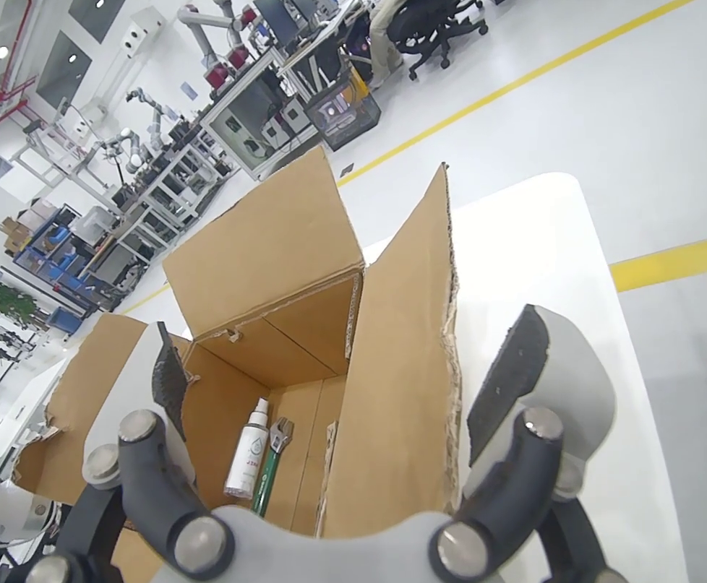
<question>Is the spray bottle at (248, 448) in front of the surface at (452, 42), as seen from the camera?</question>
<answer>Yes</answer>
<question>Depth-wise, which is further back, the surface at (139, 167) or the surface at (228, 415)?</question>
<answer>The surface at (139, 167)</answer>
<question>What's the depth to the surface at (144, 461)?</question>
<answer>0.07m</answer>
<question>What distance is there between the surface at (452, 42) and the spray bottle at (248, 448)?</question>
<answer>3.36m</answer>
